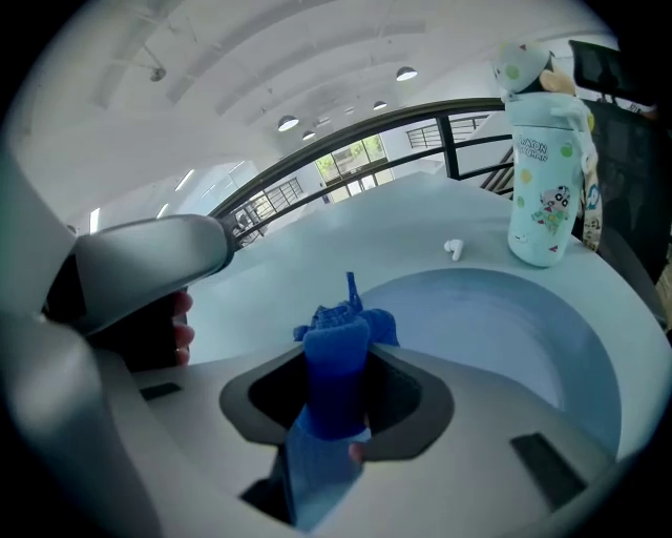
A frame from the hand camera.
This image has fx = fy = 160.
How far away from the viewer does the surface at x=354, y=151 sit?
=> 516.9 centimeters
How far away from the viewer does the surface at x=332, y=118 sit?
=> 435.7 centimeters
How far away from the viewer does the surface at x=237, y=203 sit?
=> 77.7 centimeters
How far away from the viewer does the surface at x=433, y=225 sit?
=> 24.0 centimeters
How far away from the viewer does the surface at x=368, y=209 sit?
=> 41.2 centimeters
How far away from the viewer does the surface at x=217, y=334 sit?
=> 24.8 centimeters
